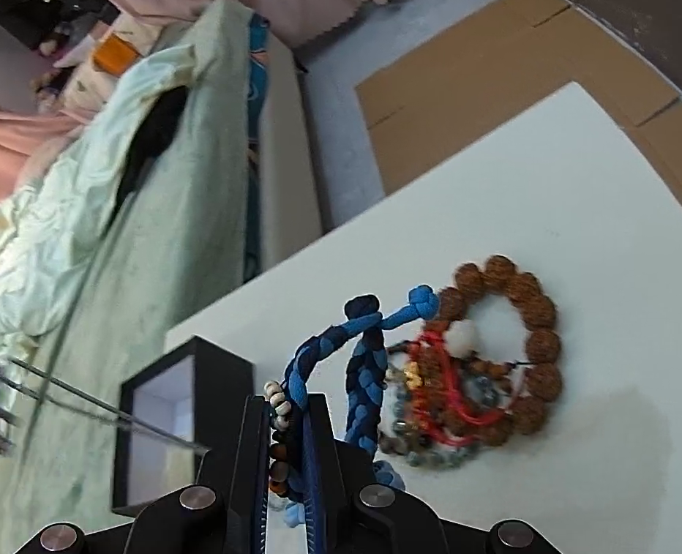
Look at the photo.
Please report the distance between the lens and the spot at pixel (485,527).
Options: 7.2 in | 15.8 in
7.2 in
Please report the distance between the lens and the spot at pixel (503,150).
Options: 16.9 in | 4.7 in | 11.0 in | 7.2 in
11.0 in
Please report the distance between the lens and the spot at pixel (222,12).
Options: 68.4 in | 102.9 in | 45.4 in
45.4 in
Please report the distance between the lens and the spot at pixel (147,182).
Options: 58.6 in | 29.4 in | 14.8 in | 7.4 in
29.4 in
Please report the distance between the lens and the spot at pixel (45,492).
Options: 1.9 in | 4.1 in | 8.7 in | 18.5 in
18.5 in
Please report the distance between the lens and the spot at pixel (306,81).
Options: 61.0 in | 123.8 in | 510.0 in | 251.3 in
61.0 in
